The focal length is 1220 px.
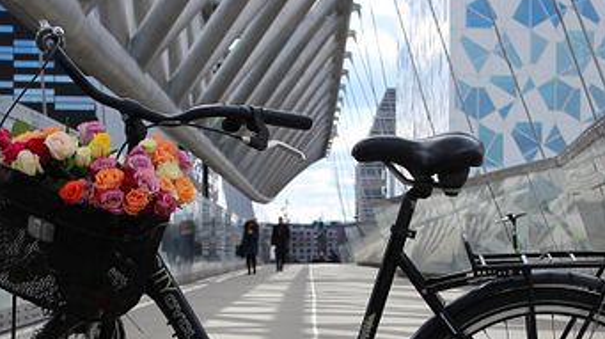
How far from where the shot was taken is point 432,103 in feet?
156

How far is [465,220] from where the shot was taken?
1086 inches

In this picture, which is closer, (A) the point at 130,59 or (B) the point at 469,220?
(A) the point at 130,59

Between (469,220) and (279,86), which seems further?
(279,86)

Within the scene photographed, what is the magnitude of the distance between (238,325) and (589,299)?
9.32m

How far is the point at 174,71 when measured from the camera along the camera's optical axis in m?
19.8

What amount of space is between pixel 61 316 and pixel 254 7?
17.4m

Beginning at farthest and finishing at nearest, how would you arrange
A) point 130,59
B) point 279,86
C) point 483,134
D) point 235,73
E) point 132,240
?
point 483,134 > point 279,86 > point 235,73 > point 130,59 > point 132,240

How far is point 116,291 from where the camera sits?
2835 millimetres

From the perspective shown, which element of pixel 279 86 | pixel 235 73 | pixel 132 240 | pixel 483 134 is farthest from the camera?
pixel 483 134

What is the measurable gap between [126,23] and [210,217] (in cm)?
2169

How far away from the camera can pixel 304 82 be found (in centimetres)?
4381

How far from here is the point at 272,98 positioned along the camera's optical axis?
35.2m

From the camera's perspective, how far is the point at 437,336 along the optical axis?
2.96 meters

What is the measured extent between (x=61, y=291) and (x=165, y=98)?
15737 mm

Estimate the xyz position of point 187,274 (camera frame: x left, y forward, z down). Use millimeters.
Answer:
(2685, 28299, 2438)

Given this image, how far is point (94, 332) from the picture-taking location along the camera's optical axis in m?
3.01

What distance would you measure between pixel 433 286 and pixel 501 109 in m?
43.9

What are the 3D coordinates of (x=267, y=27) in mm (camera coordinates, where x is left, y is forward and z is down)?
(618, 21482, -2473)

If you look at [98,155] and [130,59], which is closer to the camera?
[98,155]

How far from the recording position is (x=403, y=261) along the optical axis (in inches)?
122

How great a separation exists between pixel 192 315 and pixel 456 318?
67 cm

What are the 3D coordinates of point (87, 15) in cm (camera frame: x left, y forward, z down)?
(210, 1208, -151)
